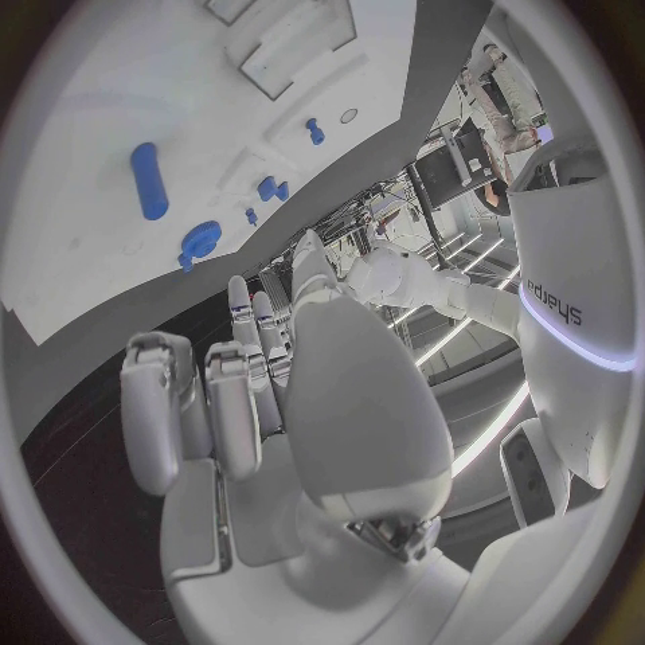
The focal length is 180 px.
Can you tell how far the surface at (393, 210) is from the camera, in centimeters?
89.1
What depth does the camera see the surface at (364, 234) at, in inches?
45.5
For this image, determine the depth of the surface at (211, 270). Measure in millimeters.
420
